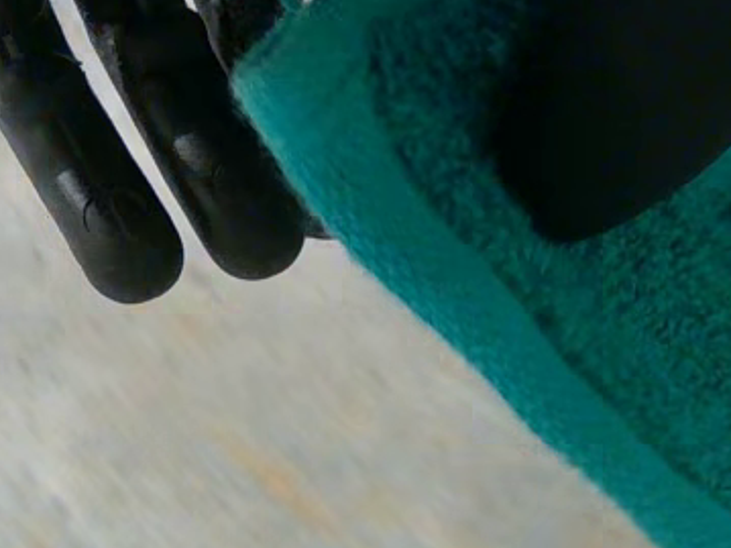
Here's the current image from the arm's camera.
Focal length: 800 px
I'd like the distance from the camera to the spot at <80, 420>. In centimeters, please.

About 57.9 cm

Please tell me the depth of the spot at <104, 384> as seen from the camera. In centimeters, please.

About 57.7 cm

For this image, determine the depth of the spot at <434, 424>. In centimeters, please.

About 49.9 cm

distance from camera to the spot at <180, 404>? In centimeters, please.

About 55.6 cm

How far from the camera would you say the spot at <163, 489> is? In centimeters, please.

About 54.8 cm

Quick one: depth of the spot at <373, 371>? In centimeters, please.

About 51.8 cm

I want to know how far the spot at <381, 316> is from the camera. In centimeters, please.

About 52.6 cm

